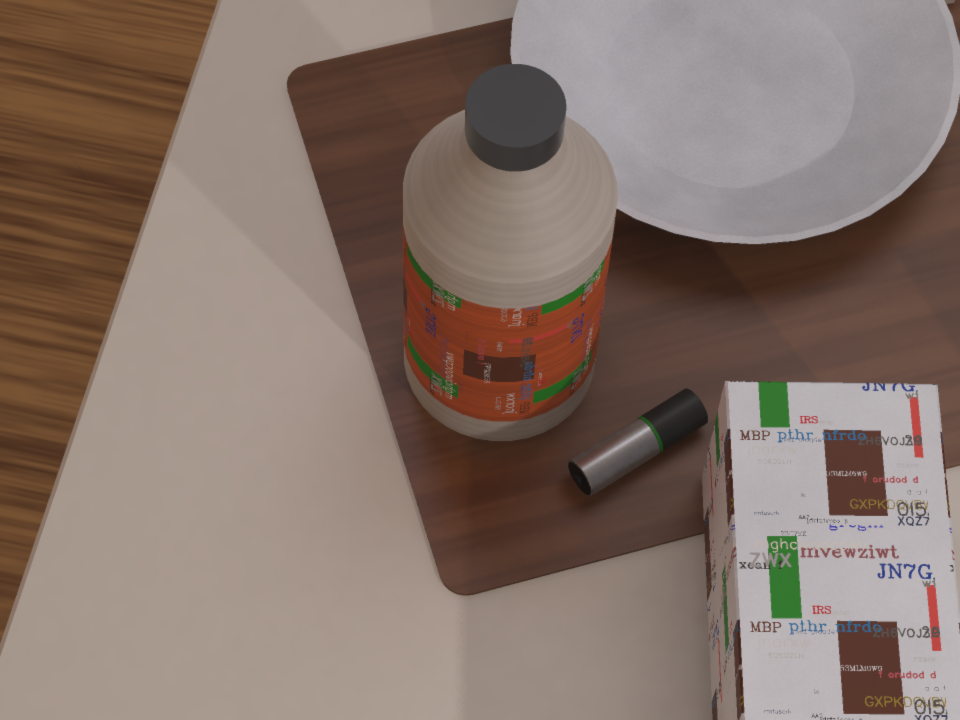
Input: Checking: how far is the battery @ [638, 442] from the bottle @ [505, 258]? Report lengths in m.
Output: 0.113 m
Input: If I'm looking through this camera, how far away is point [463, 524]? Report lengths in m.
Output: 0.819 m
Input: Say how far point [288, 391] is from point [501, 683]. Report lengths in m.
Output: 0.131 m
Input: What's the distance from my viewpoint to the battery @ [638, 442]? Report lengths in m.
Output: 0.820 m
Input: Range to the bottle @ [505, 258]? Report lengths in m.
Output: 0.736 m
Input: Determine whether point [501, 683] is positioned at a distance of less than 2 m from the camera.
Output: yes
